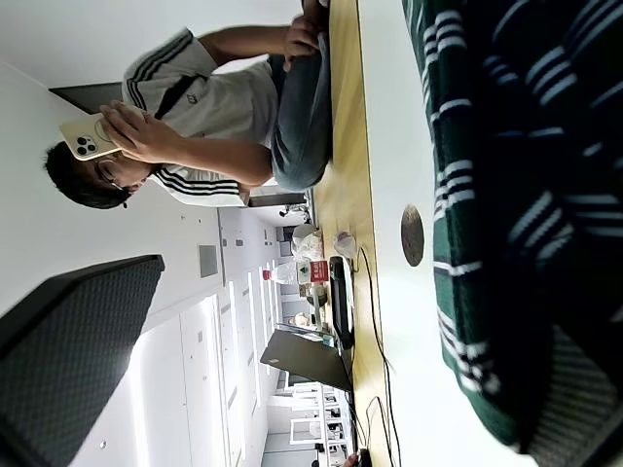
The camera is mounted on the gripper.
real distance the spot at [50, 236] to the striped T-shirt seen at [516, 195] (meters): 2.69
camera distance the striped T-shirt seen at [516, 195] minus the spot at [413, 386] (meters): -0.17
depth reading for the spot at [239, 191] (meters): 0.87
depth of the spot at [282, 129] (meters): 0.77
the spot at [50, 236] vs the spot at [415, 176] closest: spot at [415, 176]
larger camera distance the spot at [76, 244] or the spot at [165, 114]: spot at [76, 244]
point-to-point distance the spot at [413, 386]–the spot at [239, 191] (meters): 0.74
